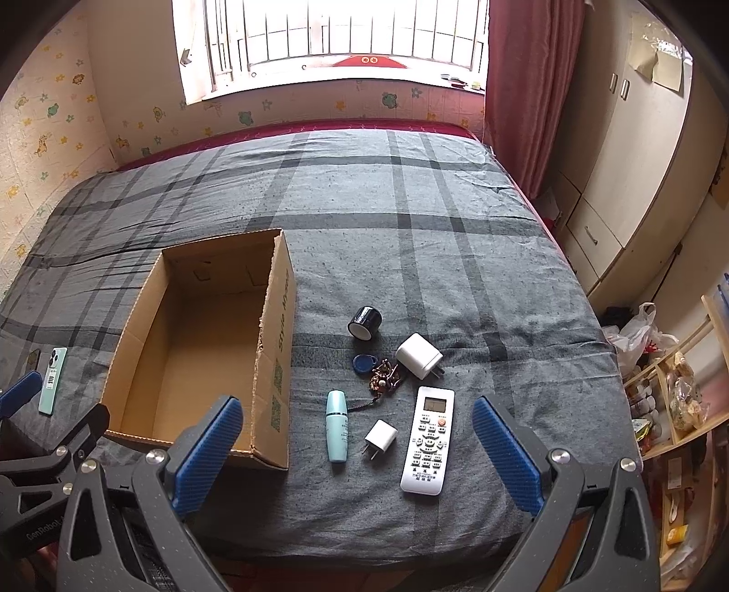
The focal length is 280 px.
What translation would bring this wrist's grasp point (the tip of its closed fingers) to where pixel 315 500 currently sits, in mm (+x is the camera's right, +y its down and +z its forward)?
(-50, 169, 133)

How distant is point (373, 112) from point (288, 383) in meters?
1.285

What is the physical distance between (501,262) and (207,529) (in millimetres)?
637

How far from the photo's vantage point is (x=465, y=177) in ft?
2.212

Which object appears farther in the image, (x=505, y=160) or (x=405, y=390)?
(x=505, y=160)

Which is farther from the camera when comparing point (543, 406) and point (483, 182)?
point (483, 182)

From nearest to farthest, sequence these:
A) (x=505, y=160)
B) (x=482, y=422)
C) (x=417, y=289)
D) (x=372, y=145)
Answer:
(x=482, y=422)
(x=417, y=289)
(x=372, y=145)
(x=505, y=160)

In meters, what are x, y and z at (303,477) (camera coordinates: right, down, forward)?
(-0.065, 0.185, 0.280)

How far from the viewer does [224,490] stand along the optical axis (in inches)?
10.37

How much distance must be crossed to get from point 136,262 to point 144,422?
0.440 metres

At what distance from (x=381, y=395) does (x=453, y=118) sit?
4.431ft

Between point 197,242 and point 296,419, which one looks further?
point 197,242

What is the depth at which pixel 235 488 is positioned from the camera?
266 millimetres

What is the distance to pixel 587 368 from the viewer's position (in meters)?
0.332

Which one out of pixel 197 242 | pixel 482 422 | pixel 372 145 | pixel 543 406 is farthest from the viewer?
pixel 372 145

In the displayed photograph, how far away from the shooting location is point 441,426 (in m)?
0.305

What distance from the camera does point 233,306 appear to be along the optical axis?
1.406 feet

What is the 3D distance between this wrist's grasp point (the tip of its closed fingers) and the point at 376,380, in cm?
23.4

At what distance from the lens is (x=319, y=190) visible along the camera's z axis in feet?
2.062

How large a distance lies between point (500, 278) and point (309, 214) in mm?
407

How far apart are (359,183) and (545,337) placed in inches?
21.36

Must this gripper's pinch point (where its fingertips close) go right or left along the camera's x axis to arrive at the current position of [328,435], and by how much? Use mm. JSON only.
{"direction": "left", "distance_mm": 36}

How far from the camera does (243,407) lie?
332mm

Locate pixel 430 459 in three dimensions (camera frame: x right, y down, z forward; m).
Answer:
(0.080, 0.162, 0.280)

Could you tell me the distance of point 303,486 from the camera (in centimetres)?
27.3

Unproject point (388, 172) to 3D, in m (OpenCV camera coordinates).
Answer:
(0.078, -0.385, 0.680)

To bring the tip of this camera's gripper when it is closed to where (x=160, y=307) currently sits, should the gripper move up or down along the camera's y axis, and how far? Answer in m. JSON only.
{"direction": "up", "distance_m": 0.050}
